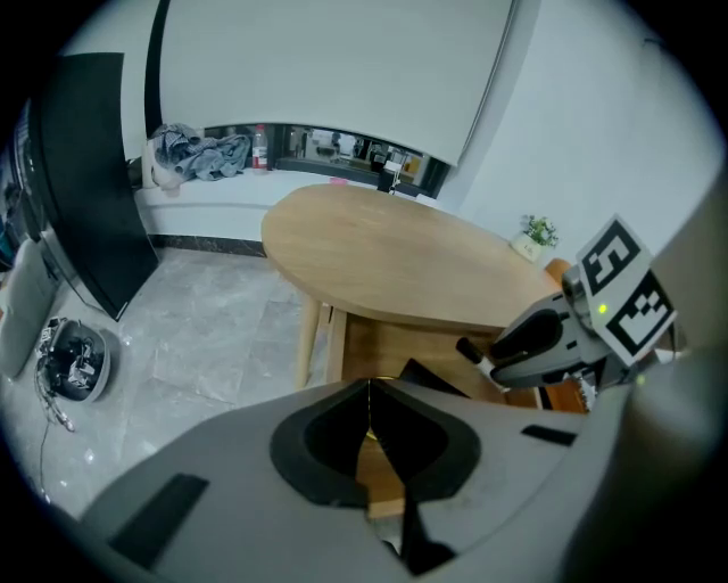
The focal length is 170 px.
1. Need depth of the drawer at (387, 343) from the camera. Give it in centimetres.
26.4 centimetres.
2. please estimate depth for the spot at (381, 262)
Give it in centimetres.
22.4 centimetres.
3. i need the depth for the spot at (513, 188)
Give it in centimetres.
57.5 centimetres.
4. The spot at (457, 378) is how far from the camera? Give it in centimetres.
25.5 centimetres.
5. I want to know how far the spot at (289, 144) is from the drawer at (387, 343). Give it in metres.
1.186 metres.
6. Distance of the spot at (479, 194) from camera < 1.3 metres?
Yes.
